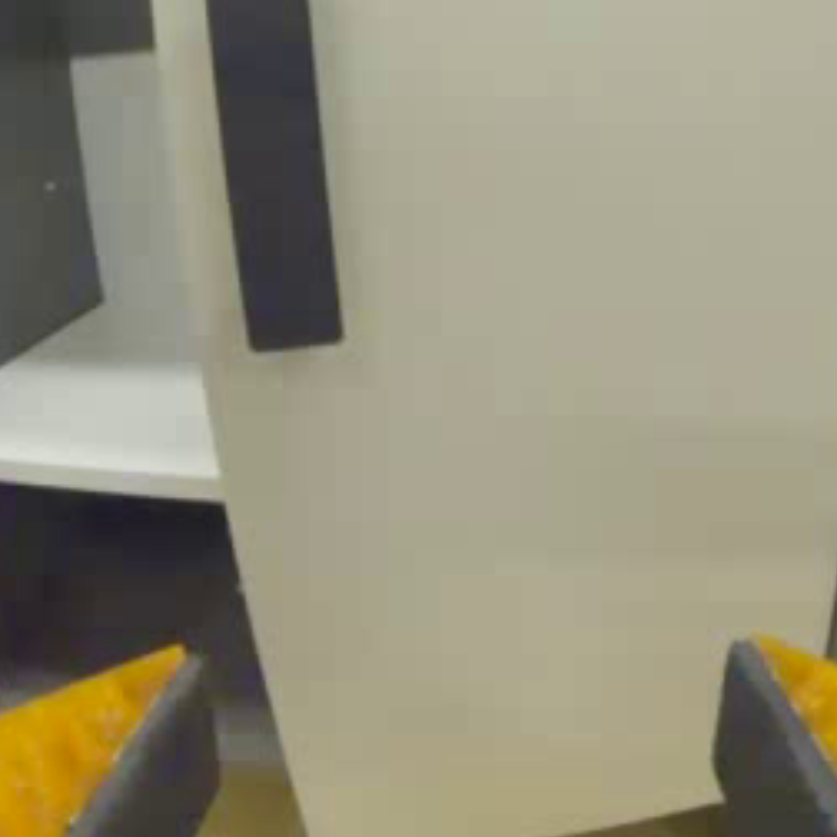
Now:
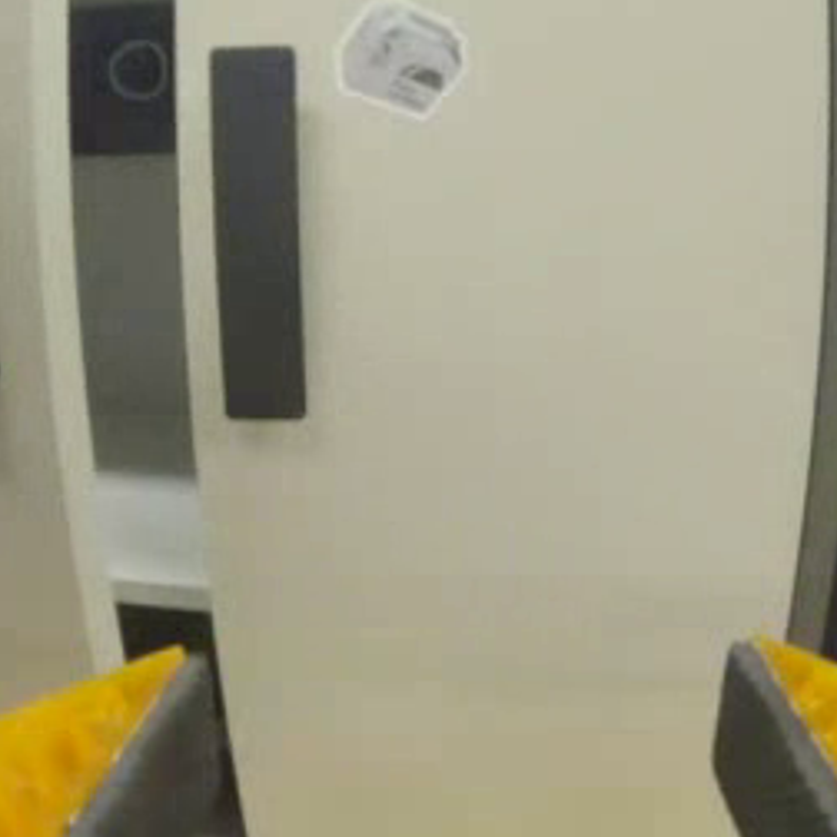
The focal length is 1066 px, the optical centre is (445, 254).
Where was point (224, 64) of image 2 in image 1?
out of view
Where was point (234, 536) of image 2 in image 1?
[270, 415]
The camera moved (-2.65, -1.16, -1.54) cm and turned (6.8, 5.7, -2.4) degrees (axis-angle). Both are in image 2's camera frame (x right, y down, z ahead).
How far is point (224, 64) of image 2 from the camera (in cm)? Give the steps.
Same point in image 1: out of view, so can't triangulate
Estimated depth ≈ 34.6 cm
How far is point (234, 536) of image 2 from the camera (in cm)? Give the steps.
Same point in image 1: (270, 415)
Lens distortion: too large to triangulate
Estimated depth ≈ 38.5 cm
